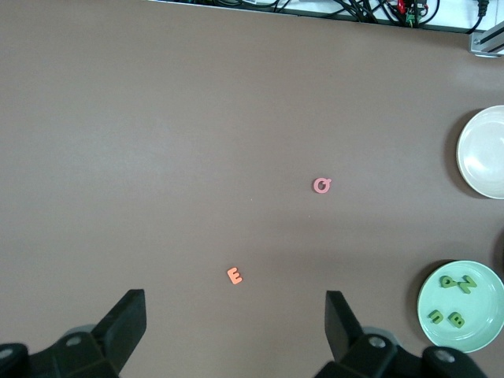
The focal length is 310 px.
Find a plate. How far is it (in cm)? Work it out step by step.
Location: (480, 147)
Edges: (480, 112), (480, 193)
Span in pixels = 193 - 112 = 81 px
Actual span ~ 17.4 cm
Distance from the camera = focal length * actual span / span in pixels = 310 * 17.4 / 81 = 66.6 cm
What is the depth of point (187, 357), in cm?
63.7
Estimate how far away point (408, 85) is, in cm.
65.3
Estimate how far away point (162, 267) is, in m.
0.63
